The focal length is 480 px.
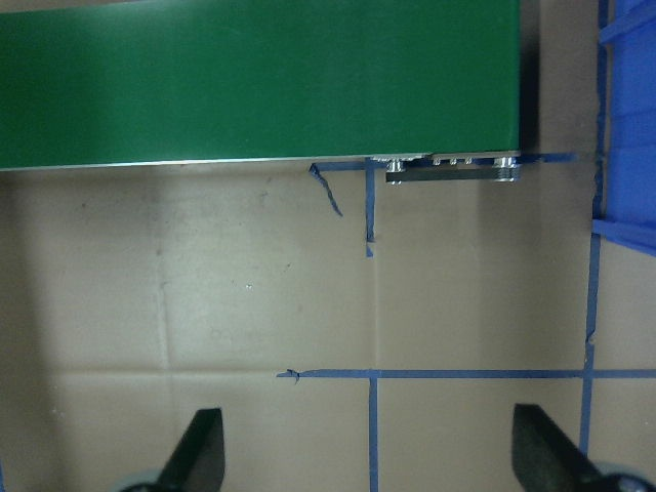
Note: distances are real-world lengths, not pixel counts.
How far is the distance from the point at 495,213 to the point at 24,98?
19.35 inches

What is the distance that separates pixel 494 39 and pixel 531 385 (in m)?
0.37

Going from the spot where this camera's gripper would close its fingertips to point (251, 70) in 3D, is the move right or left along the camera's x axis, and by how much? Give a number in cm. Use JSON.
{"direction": "left", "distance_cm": 8.4}

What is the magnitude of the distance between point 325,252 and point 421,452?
26.2 centimetres

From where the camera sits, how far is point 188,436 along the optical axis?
0.13 meters

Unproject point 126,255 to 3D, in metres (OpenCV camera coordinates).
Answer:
(-0.236, 0.011, 0.553)

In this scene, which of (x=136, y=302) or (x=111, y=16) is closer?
(x=111, y=16)

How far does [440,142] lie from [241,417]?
1.276 feet

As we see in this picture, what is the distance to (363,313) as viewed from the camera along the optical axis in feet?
1.77

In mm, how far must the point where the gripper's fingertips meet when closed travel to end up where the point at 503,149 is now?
341

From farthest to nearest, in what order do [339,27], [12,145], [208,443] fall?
[12,145] → [339,27] → [208,443]

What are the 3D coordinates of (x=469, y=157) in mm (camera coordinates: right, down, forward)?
(127, -80, 432)

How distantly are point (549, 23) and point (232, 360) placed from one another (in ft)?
1.64

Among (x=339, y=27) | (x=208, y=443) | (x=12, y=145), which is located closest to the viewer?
(x=208, y=443)

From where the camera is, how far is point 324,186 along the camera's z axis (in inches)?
20.54

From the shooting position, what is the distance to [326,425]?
564 millimetres

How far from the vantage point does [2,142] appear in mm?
472

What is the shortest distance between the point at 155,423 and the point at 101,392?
2.99 inches

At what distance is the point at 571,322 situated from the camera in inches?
20.54

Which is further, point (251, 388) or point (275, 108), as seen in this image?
point (251, 388)

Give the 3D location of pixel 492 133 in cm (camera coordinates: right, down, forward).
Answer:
(14.7, -10.2, 43.1)

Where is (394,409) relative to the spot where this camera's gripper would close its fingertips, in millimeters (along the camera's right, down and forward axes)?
(63, 132, 394)

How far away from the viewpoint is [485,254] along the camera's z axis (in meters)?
0.52

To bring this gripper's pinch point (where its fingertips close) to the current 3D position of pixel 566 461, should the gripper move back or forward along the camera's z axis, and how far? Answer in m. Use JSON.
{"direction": "back", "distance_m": 0.048}

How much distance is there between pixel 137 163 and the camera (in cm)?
46.1

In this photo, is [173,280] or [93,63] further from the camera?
[173,280]

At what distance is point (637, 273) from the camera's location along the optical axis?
1.666 ft
